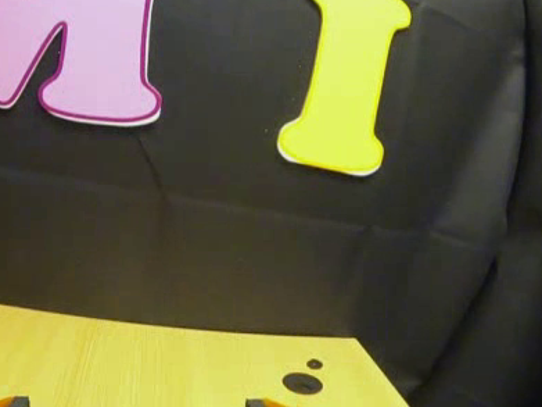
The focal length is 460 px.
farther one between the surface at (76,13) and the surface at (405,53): the surface at (405,53)
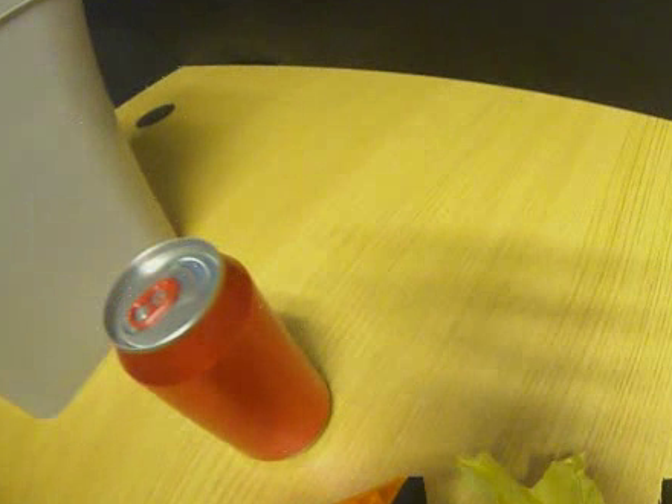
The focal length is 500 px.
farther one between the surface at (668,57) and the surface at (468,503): the surface at (668,57)
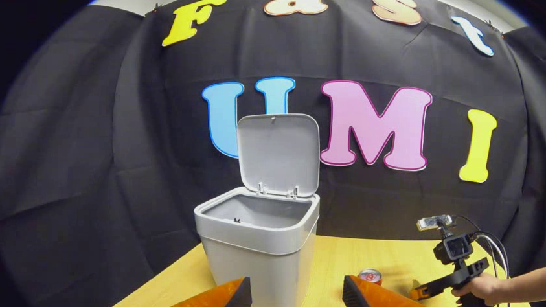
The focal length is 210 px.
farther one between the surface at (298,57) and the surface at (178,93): the surface at (178,93)
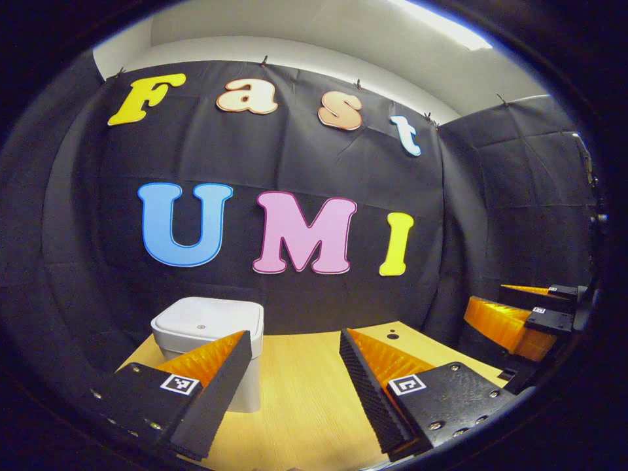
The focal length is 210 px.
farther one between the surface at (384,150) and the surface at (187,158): the surface at (384,150)
